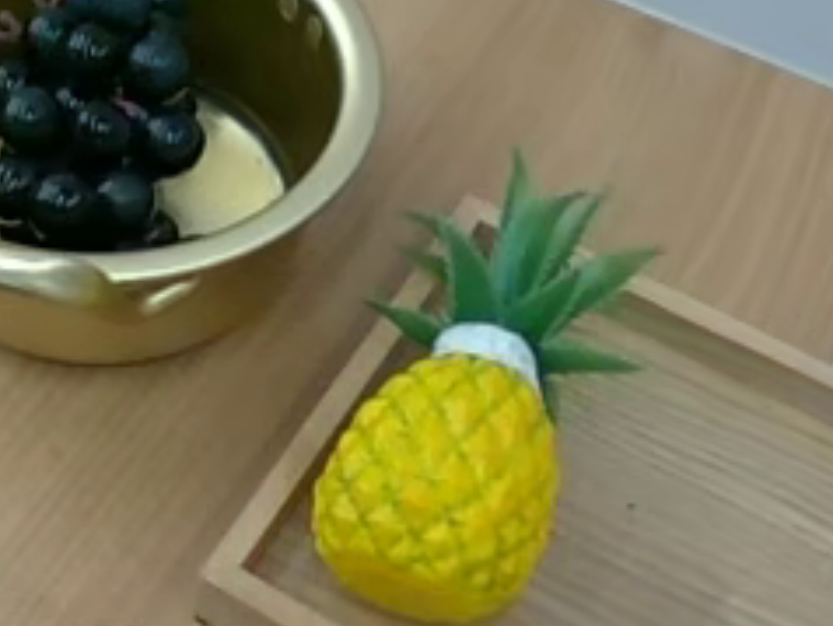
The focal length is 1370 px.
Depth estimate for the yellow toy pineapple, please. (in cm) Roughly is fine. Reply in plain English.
The distance from the camera to the yellow toy pineapple is 32 centimeters.
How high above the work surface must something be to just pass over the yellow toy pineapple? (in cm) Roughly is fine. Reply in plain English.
Measured up from the work surface, the highest point of the yellow toy pineapple is at 7 centimeters.
